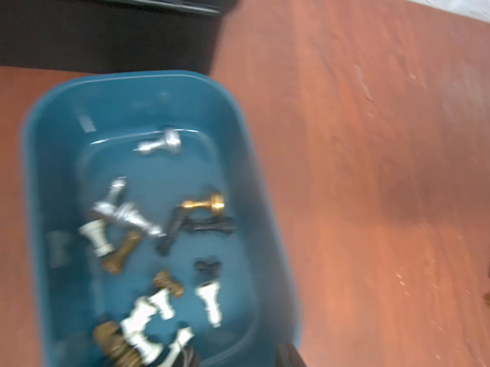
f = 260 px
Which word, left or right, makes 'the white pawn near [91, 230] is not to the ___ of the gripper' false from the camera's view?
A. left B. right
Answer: A
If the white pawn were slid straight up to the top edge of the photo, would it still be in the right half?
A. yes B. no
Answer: B
